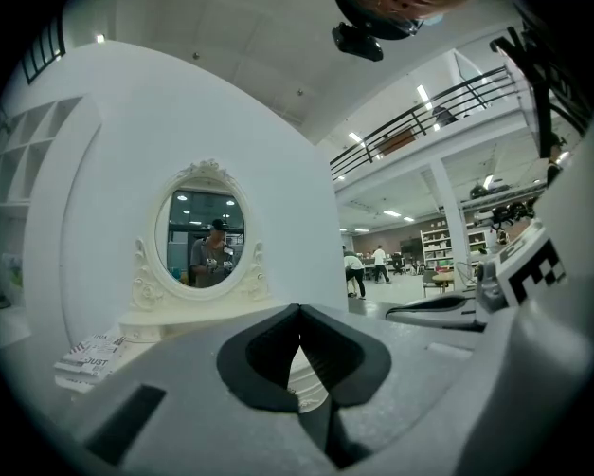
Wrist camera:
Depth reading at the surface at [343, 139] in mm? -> I'd estimate 4441 mm.
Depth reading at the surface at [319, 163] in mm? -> I'd estimate 1270 mm.
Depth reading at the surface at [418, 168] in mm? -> I'd estimate 2187 mm.
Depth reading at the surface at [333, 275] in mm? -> I'd estimate 1085 mm.
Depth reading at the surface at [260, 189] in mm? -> I'd estimate 835 mm.
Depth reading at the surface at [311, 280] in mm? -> I'd estimate 946 mm.
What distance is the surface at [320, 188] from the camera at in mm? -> I'd say 1191 mm.
